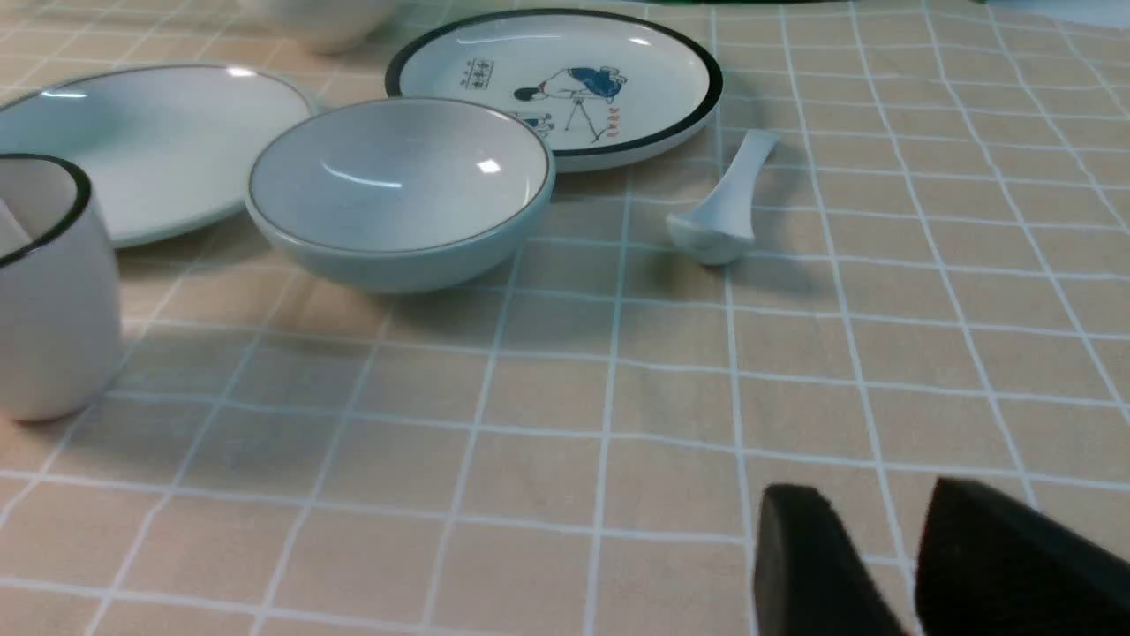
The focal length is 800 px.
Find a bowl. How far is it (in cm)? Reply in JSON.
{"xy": [397, 189], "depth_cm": 39.1}
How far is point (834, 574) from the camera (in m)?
0.08
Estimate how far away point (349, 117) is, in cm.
38.0
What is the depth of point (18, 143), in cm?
41.8
